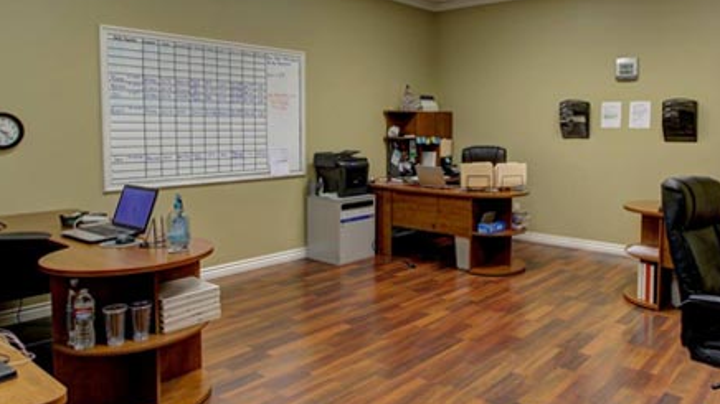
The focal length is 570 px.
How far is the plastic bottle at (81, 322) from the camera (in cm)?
253.5
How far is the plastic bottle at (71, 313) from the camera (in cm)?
256.4
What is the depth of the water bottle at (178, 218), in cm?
285.5
